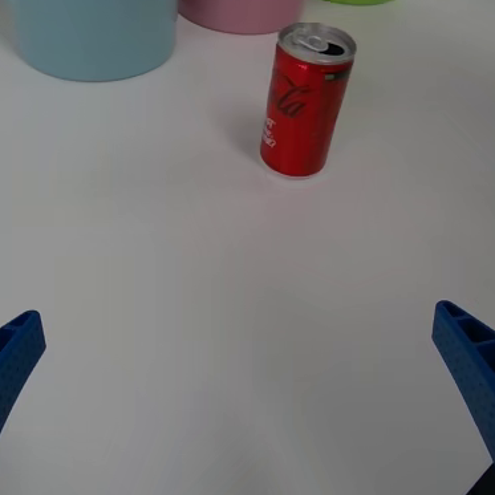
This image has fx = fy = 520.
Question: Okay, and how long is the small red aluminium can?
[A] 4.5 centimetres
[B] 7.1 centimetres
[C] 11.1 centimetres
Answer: C

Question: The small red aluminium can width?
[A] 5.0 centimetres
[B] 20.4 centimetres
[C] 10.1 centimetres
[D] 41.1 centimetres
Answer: A

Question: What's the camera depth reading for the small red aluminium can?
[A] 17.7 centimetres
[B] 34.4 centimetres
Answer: B

